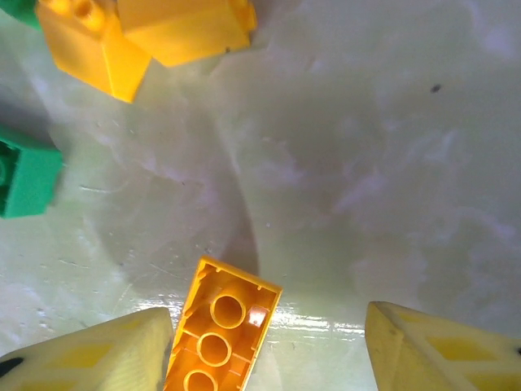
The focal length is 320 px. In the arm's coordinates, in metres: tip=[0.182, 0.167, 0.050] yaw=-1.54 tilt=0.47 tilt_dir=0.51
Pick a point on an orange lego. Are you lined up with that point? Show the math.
Orange lego: pixel (230, 305)
Where the gripper would land: (282, 294)
Gap right in the image ≈ -0.020 m
Gap up in the image ≈ -0.005 m
Image right, in the arm's axes = (cos(yaw), sin(yaw)) = (cos(-1.54), sin(-1.54)) = (0.031, -1.000)
Image up, in the arm's axes = (-sin(yaw), cos(yaw)) = (1.000, 0.031)
Move = gap right × image right + gap up × image up = -0.020 × (0.031, -1.000) + (-0.005) × (1.000, 0.031) = (-0.006, 0.020) m
Target = tip + move = (0.182, 0.167) + (-0.006, 0.020) = (0.176, 0.187) m
Length of the move = √((-0.006)² + 0.020²) = 0.021 m
Lined up (within 0.02 m)? 0.021 ≥ 0.02, so no
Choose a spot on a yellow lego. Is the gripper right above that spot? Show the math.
Yellow lego: pixel (180, 32)
Where the gripper would land: (282, 294)
Gap right in the image ≈ -0.033 m
Gap up in the image ≈ 0.095 m
Image right, in the arm's axes = (cos(yaw), sin(yaw)) = (cos(-1.54), sin(-1.54)) = (0.031, -1.000)
Image up, in the arm's axes = (-sin(yaw), cos(yaw)) = (1.000, 0.031)
Move = gap right × image right + gap up × image up = -0.033 × (0.031, -1.000) + 0.095 × (1.000, 0.031) = (0.094, 0.036) m
Target = tip + move = (0.182, 0.167) + (0.094, 0.036) = (0.276, 0.203) m
Length of the move = √(0.094² + 0.036²) = 0.101 m
Lined up (within 0.02 m)? 0.101 ≥ 0.02, so no
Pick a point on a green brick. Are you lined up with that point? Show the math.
Green brick: pixel (31, 164)
Where the gripper would land: (282, 294)
Gap right in the image ≈ -0.104 m
Gap up in the image ≈ 0.051 m
Image right, in the arm's axes = (cos(yaw), sin(yaw)) = (cos(-1.54), sin(-1.54)) = (0.031, -1.000)
Image up, in the arm's axes = (-sin(yaw), cos(yaw)) = (1.000, 0.031)
Move = gap right × image right + gap up × image up = -0.104 × (0.031, -1.000) + 0.051 × (1.000, 0.031) = (0.048, 0.106) m
Target = tip + move = (0.182, 0.167) + (0.048, 0.106) = (0.230, 0.273) m
Length of the move = √(0.048² + 0.106²) = 0.116 m
Lined up (within 0.02 m)? 0.116 ≥ 0.02, so no
